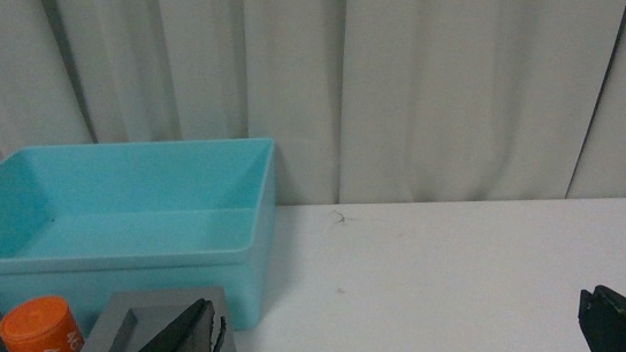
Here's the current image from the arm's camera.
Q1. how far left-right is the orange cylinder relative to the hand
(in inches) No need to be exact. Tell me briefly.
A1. For the orange cylinder: 9 inches to the left.

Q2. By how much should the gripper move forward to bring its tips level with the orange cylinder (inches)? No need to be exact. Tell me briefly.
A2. Close to 6 inches.

